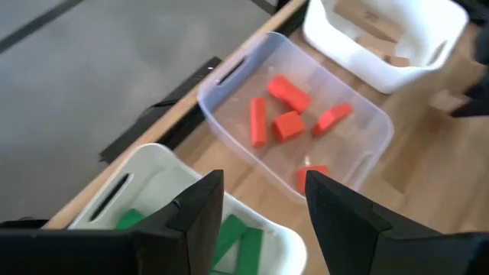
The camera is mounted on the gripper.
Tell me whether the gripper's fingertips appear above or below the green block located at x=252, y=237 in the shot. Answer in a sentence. The gripper's fingertips appear above the green block located at x=252, y=237 in the shot.
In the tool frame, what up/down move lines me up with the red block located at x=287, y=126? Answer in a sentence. The TCP, moving up or down in the gripper frame to center on the red block located at x=287, y=126, needs to go 1.5 inches down.
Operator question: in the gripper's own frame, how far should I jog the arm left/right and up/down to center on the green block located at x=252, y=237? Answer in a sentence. Move the gripper 0.1 inches left and 5.9 inches down.
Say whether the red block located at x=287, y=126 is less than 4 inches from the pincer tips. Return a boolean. False
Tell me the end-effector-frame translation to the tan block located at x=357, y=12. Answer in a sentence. The fingertips will meet the tan block located at x=357, y=12 after a gripper-frame move of 7.1 inches right, 4.6 inches up and 14.9 inches forward.
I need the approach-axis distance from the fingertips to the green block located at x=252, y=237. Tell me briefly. 5.3 inches along the approach axis.
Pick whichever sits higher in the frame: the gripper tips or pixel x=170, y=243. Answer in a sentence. In the frame, the gripper tips appear higher than pixel x=170, y=243.
